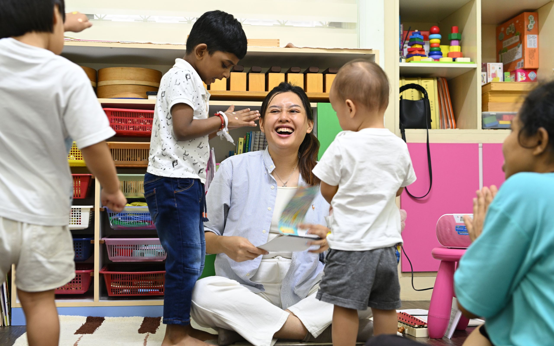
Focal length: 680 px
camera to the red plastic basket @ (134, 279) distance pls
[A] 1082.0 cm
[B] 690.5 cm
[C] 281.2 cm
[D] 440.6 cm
[C] 281.2 cm
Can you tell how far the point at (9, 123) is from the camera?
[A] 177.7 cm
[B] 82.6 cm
[A] 177.7 cm
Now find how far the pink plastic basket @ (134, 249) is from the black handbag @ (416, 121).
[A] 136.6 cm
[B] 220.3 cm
[A] 136.6 cm
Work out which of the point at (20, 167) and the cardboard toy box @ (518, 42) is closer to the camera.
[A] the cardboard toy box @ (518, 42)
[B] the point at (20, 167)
[B] the point at (20, 167)
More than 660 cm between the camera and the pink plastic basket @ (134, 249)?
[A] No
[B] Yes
[A] No
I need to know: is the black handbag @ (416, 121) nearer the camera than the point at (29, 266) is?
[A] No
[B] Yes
[A] No
